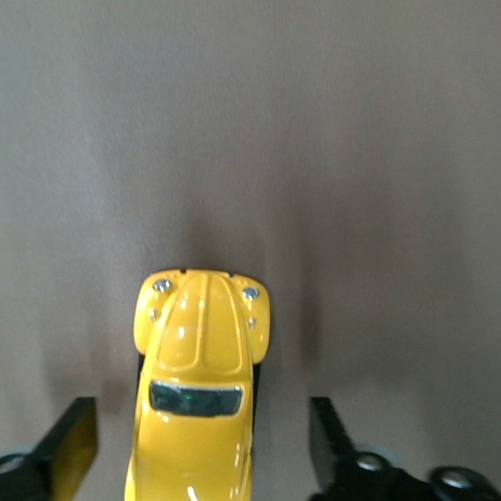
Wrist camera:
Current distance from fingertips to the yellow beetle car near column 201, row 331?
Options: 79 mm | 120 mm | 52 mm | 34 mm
52 mm
